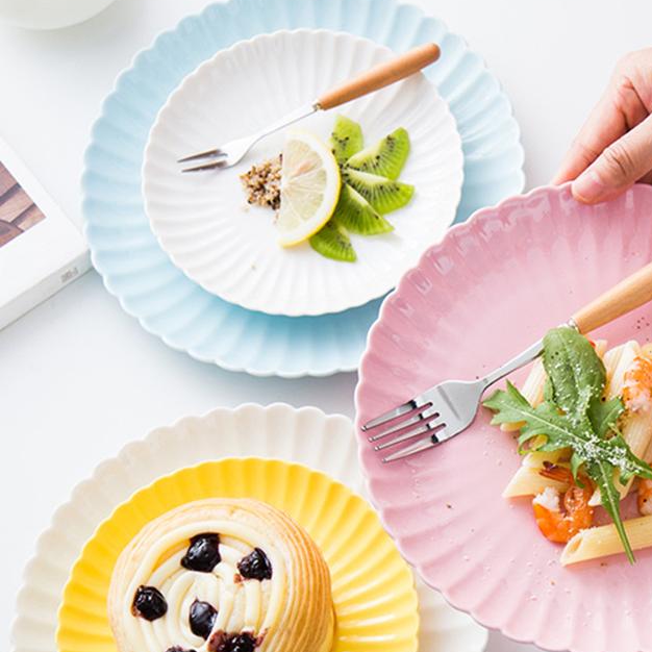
How far is the light blue scalloped plate located at (139, 113) from where the picture was taken?
A. 390 mm B. 1094 mm C. 550 mm D. 775 mm
B
How far is the pink scalloped plate located at (474, 465) from where the picture was taken?
A. 946 mm B. 1838 mm C. 3573 mm D. 486 mm
A
How far is the stainless steel fork located at (468, 394) from where the picture was taken?
A. 603 mm B. 945 mm
B
How far is the surface at (23, 305) from where the picture was taken?
A. 1975 mm B. 560 mm C. 3710 mm D. 1051 mm
D
